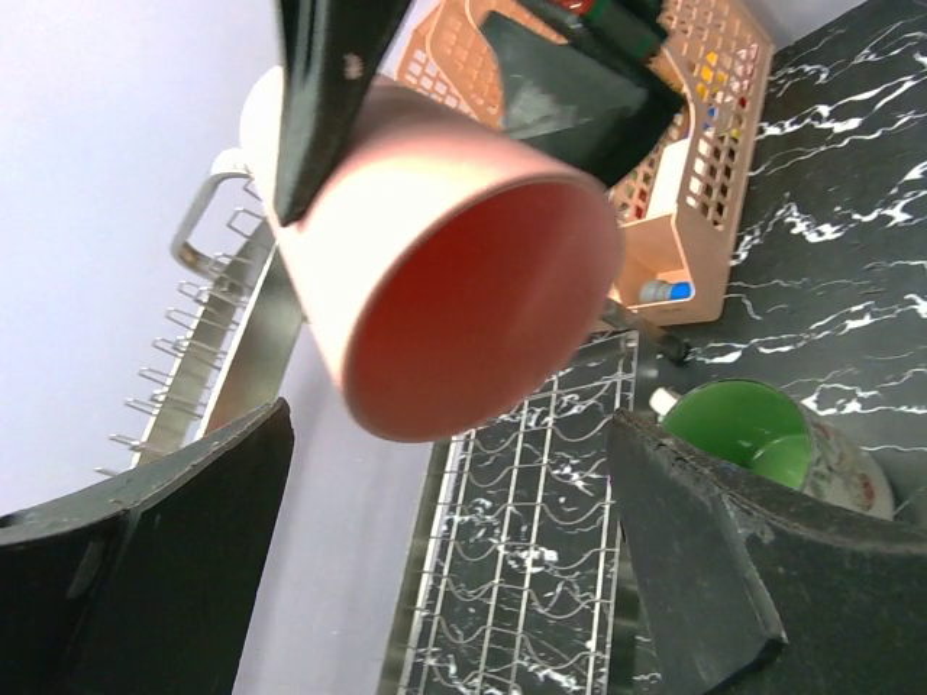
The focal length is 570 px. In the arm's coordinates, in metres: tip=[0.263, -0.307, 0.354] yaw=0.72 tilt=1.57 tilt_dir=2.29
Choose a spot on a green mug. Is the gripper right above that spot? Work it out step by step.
Green mug: at (745, 423)
Going straight down, the gripper lands at: (445, 423)
Error right in the picture ~ -0.029 m (measured in the arm's xy plane; from this camera angle, the point appears right of the landing spot)
Error up in the picture ~ 0.136 m
Picture right, in the arm's axes = (cos(yaw), sin(yaw)) = (cos(0.72), sin(0.72)) = (0.752, 0.659)
Picture up, in the arm's axes = (-sin(yaw), cos(yaw)) = (-0.659, 0.752)
Move = error right * picture right + error up * picture up = -0.029 * (0.752, 0.659) + 0.136 * (-0.659, 0.752) = (-0.111, 0.083) m
New position = tip + move = (0.263, -0.307) + (-0.111, 0.083) = (0.152, -0.224) m
Length of the move = sqrt((-0.111)**2 + 0.083**2) = 0.139 m
Lined up (within 0.02 m)? 0.139 >= 0.02, so no
